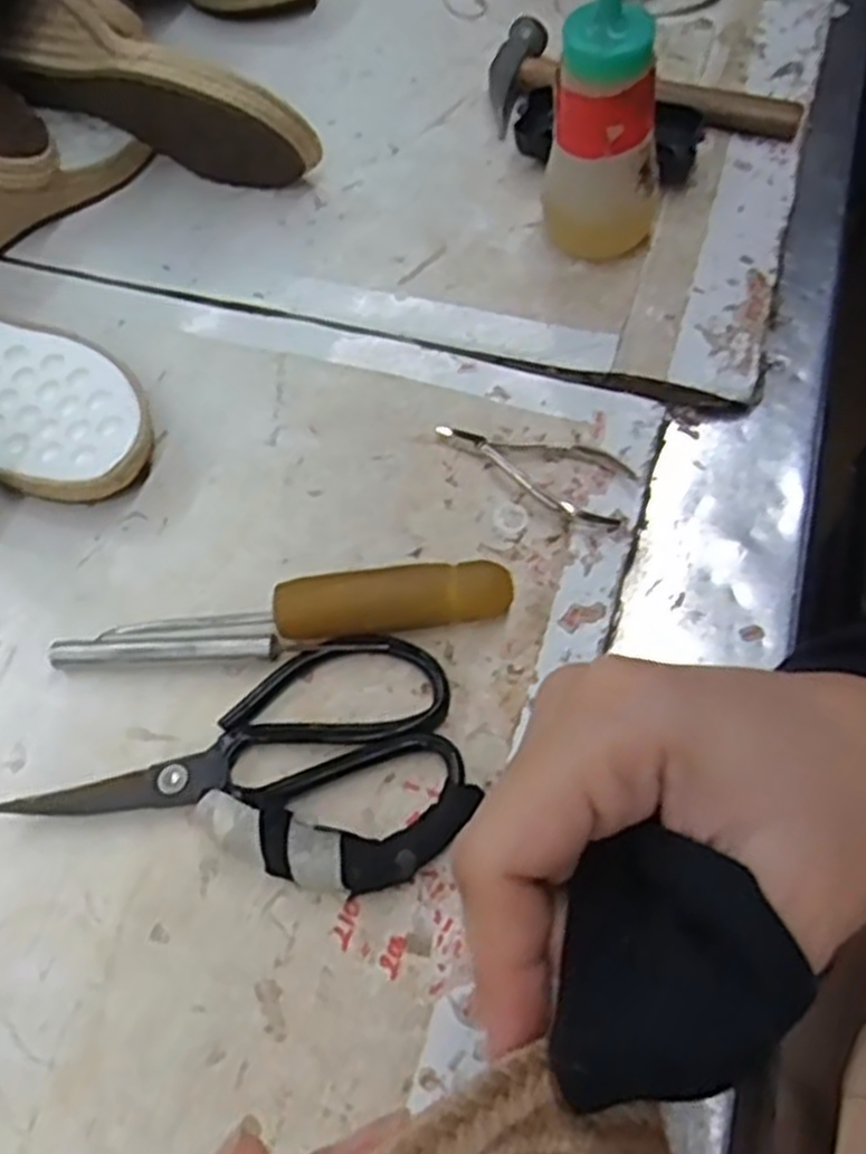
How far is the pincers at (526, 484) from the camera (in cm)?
45.3
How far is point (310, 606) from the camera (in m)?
0.393
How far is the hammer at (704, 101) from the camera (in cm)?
57.1
